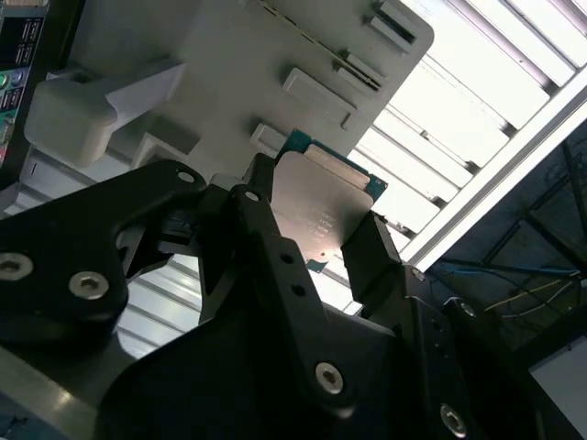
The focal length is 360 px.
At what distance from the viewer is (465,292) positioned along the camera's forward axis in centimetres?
139.6

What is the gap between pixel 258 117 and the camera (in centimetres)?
28.3

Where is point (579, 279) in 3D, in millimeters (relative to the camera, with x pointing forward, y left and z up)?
(1211, -969, -206)

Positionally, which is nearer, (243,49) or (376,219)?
(376,219)

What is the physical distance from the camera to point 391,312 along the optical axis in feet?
0.346

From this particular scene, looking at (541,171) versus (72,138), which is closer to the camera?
(72,138)

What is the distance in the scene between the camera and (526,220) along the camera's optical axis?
1.236 m

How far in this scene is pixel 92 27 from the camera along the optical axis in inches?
10.02

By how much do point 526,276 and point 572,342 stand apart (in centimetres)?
30.4

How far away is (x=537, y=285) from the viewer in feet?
4.531

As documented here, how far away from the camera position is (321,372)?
0.204 ft

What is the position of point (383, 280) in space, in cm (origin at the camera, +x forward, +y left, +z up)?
(12.5, -3.1, -2.2)

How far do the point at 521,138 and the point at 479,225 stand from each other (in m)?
1.100

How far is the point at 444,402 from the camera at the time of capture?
0.068 meters

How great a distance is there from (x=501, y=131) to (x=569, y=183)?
1153 millimetres

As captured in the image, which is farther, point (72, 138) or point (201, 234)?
point (72, 138)

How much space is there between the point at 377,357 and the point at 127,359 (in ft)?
0.168

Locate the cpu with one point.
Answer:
(323,197)
